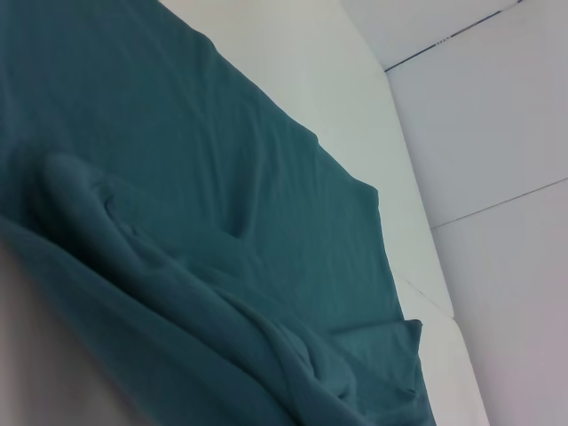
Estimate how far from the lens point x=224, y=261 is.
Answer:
approximately 34.0 centimeters
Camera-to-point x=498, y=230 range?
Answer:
approximately 94.3 centimeters
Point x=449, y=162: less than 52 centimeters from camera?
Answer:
no
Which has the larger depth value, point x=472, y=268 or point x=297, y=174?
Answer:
point x=472, y=268
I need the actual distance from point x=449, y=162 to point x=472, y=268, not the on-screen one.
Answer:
approximately 21.2 centimeters
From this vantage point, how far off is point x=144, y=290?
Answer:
approximately 25.1 centimeters
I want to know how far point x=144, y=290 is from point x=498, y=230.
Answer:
approximately 82.1 centimeters
